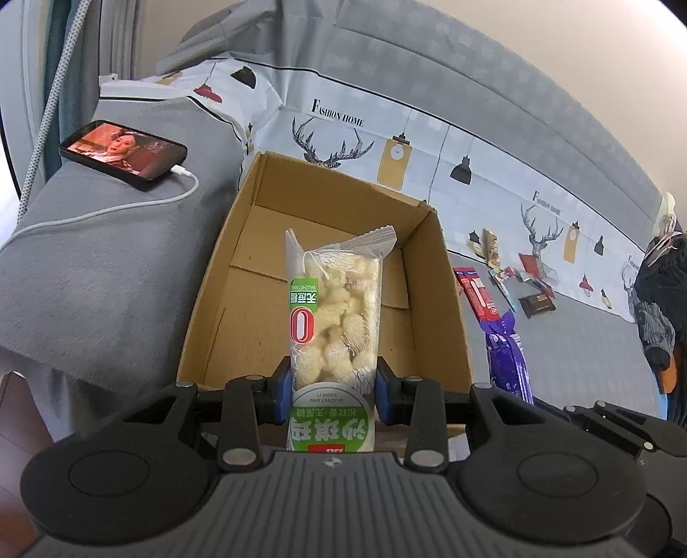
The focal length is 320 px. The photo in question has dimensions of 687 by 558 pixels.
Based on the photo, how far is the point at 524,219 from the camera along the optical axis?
2.369ft

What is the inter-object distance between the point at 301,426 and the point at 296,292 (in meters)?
0.056

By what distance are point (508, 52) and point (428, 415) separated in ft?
2.734

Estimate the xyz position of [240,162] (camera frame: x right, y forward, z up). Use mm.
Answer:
(-143, 441, 186)

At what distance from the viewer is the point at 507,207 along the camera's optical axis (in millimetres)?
707

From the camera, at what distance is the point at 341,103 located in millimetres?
585

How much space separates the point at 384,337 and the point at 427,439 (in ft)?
1.193

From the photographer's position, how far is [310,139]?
2.011ft

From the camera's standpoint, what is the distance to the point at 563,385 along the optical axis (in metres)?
0.518

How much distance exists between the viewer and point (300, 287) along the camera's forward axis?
13.0cm

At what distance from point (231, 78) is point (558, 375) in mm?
876

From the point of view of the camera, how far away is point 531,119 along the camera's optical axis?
606 mm

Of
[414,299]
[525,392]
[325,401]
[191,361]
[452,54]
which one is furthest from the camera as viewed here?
[452,54]

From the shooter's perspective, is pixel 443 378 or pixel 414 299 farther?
pixel 414 299

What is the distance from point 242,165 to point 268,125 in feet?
0.608

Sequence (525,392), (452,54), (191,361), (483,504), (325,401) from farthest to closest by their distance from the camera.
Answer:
1. (452,54)
2. (191,361)
3. (525,392)
4. (325,401)
5. (483,504)

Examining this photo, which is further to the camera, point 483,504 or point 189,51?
point 189,51

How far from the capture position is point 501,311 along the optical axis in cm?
58.2

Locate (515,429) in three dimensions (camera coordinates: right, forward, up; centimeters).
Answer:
(4.4, 6.4, -3.5)

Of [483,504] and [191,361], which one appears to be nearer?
[483,504]

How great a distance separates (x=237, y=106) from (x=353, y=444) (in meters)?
0.501

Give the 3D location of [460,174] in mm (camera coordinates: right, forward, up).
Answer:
(291, 671, 261)

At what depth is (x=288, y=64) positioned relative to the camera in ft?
1.718
